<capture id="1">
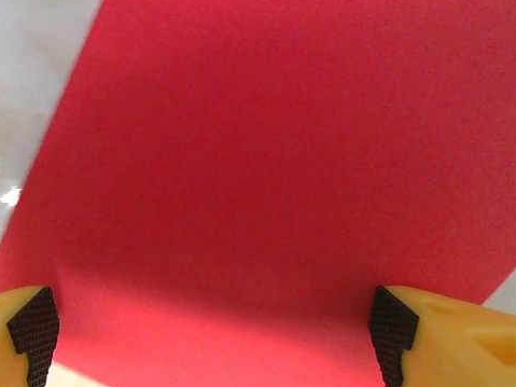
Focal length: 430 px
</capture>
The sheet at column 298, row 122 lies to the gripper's right.
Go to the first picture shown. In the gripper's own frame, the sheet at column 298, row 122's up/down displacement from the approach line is 4.0 cm up.
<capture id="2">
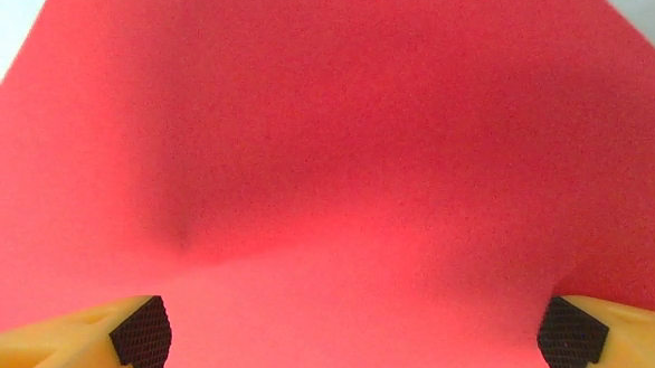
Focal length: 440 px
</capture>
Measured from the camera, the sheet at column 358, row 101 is 9.0 cm away.
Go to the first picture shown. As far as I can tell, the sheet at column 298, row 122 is 8.4 cm from the camera.
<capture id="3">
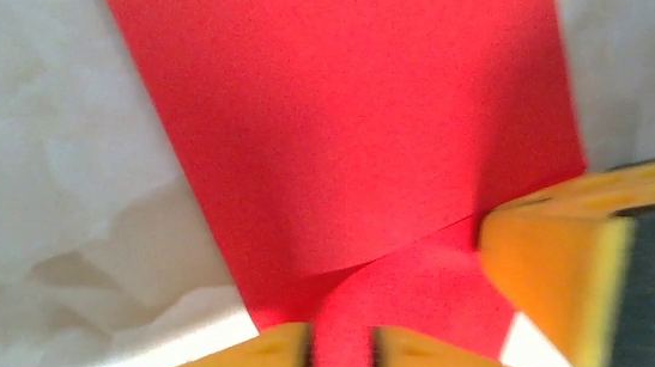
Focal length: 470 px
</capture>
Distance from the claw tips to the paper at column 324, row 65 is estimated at 5.8 cm.
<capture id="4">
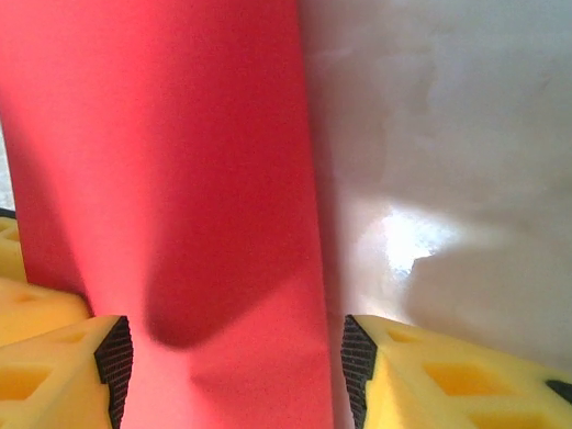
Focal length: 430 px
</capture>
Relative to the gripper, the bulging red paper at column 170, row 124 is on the left.
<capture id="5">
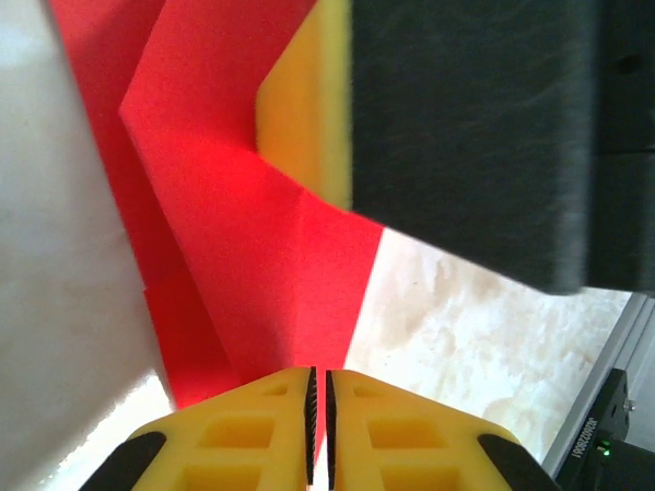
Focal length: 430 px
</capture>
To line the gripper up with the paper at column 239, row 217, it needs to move 2.2 cm to the left.
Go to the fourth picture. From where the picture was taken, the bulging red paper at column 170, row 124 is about 9.6 cm away.
